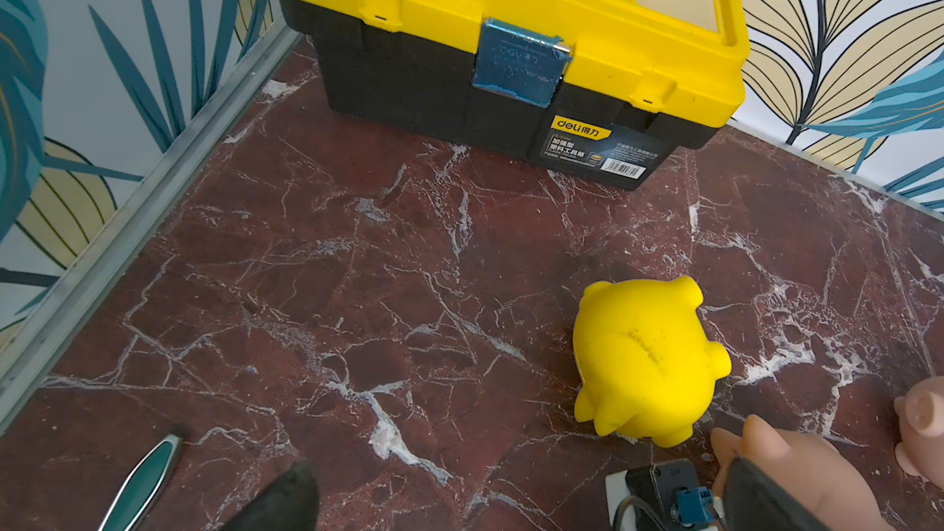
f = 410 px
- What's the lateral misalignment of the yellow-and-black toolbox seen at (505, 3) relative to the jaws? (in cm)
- left 0.9cm
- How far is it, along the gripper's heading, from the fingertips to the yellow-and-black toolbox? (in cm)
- 25.8cm
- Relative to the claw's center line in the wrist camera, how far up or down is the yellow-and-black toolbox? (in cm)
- up 9.8cm
